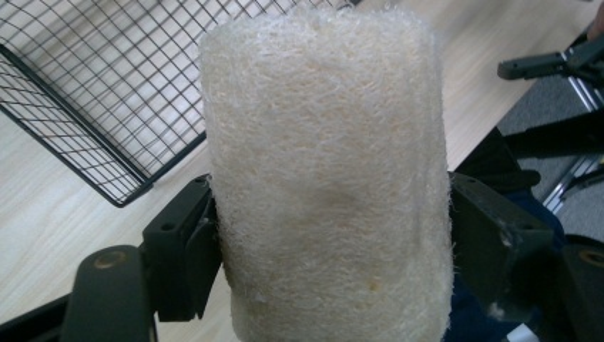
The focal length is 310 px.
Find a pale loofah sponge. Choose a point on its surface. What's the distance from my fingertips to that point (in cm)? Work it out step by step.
Where the fingertips would meet: pixel (328, 191), depth: about 11.4 cm
Pale loofah sponge: pixel (321, 77), depth: about 5.9 cm
Forward = object depth - fingertip depth = 5.9 - 11.4 = -5.5 cm
Right of the fingertips: about -0.6 cm
Down from the fingertips: about -2.5 cm
Total distance = sqrt(forward^2 + right^2 + down^2) = sqrt((-5.5)^2 + (-0.6)^2 + (-2.5)^2) = 6.1 cm
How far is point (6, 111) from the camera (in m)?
0.164
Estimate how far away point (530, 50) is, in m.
0.347
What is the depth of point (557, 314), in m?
0.062
